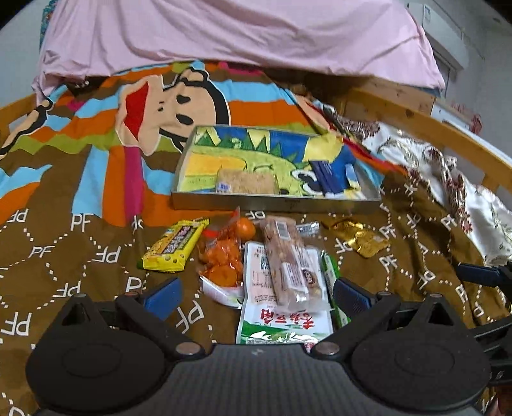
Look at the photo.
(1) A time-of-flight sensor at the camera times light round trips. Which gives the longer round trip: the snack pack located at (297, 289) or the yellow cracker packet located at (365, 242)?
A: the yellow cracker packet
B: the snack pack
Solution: A
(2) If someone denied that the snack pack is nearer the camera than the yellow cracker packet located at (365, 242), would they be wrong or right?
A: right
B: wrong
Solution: B
